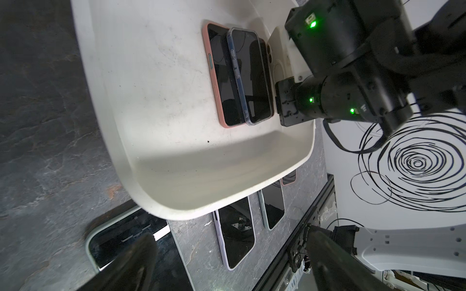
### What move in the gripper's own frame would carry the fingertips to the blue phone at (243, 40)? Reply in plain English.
You'd move 0.021 m to the right, 0.115 m up and 0.266 m forward.

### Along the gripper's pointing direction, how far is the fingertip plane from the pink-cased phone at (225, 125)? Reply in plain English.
About 0.188 m along the axis.

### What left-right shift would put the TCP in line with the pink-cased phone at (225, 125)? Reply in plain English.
0.009 m to the left, roughly.

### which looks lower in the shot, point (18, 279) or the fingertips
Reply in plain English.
In the shot, point (18, 279) appears lower than the fingertips.

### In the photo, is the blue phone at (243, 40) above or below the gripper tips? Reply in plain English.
In the photo, the blue phone at (243, 40) is above the gripper tips.

